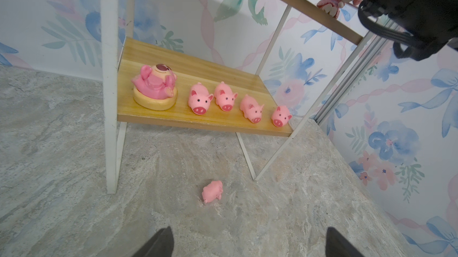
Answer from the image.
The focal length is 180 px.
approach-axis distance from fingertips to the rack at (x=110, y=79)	5 inches
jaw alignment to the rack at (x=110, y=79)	left 5 inches, up 2 inches
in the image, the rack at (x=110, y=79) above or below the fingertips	above
